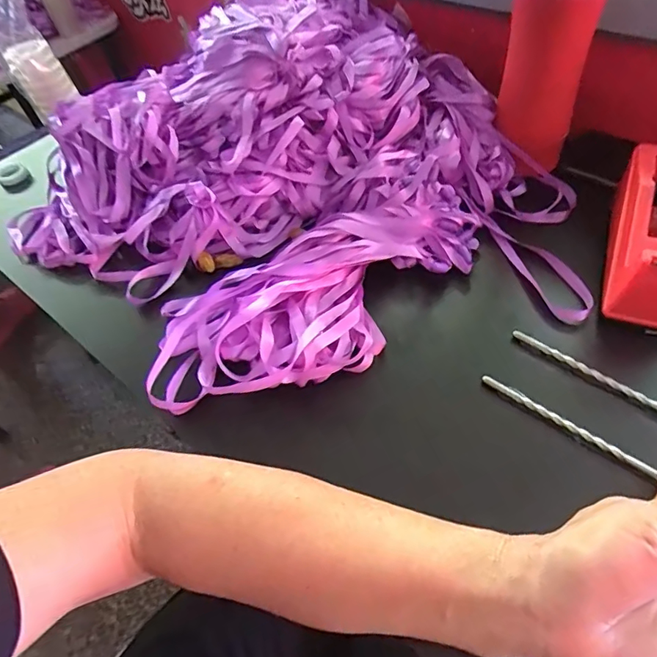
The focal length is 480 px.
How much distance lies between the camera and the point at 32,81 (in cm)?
59.6

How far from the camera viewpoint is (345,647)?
44.9 cm

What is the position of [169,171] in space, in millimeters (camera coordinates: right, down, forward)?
(-161, -161, 492)

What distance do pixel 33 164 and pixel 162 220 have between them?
0.911 ft

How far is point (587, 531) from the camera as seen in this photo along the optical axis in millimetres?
221

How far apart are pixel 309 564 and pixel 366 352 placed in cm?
16.2

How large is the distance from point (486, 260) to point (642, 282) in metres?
0.134

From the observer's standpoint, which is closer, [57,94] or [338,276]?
[338,276]

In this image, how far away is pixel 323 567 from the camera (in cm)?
24.7

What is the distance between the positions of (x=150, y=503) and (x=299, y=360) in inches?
5.20

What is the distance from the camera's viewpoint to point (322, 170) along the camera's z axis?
18.37 inches

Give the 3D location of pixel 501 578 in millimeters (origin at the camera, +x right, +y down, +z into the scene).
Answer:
(83, 119, 231)

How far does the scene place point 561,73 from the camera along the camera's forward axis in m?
0.428

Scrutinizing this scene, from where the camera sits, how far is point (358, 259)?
41.5 cm

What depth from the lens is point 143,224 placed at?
46.1 cm

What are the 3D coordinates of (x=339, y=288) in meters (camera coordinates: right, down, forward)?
(0.010, -0.035, 0.409)

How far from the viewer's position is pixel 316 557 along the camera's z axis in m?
0.248

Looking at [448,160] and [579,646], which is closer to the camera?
[579,646]

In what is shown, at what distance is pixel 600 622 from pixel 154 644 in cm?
45.6

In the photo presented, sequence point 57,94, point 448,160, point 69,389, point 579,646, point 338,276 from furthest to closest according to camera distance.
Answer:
point 69,389, point 57,94, point 448,160, point 338,276, point 579,646

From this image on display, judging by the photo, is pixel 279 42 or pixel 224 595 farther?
pixel 279 42

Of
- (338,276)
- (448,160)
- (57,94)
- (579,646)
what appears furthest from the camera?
(57,94)

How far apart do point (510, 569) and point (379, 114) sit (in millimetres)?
396
